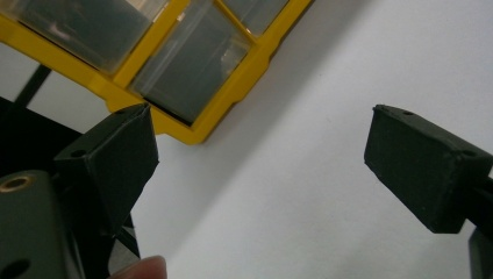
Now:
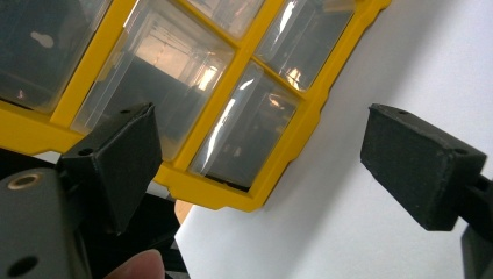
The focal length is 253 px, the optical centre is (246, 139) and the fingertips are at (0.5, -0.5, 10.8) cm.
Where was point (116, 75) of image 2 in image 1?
out of view
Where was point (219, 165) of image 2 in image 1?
[161, 92]
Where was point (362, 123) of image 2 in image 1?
[309, 76]
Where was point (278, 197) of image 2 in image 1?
[219, 135]
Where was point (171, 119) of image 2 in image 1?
[114, 30]
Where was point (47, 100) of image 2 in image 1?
out of view
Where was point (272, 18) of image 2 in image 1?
out of view
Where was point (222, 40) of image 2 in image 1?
out of view
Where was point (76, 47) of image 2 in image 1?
out of view
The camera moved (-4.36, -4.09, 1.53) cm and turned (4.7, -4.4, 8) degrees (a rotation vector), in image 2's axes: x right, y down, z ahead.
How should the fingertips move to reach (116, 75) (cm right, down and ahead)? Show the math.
In image 1: out of view, so can't triangulate
Depth ≈ 18.2 cm
Right of the camera = (x - centre x) · depth / focal length = (116 - 246) · 18.2 / 253 = -9.4 cm
Down from the camera = (y - centre y) · depth / focal length = (75 - 139) · 18.2 / 253 = -4.6 cm
Offset = (right, down, depth) - fingertips = (-9.4, -4.6, 18.2) - (0.5, -0.5, 10.8) = (-9.9, -4.1, 7.4) cm
Between the fingers? no
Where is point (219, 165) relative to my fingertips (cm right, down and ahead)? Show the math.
In image 1: (161, 92)
Lens distortion: small
Without the rotation = (161, 92) rotated by (-4.7, 4.4, -8) degrees = (179, 124)
Shift in y = 124 - 165 = -41 px
Pixels from centre = 124 - 139 = -15 px
Depth = (focal length · move down - pixels from centre · move ahead) / shift = (253 · (-4.09) - (-15) · 1.53) / (-41) = (-1034.77 - (-22.95)) / (-41) = -1011.82 / (-41) = 24.7 cm
Right of the camera = (x - centre x) · depth / focal length = (219 - 246) · 24.7 / 253 = -2.6 cm
Down from the camera = (y - centre y) · depth / focal length = (165 - 139) · 24.7 / 253 = 2.5 cm
Offset = (right, down, depth) - fingertips = (-2.6, 2.5, 24.7) - (0.5, -0.5, 10.8) = (-3.1, 3.0, 13.9) cm
Between the fingers? no
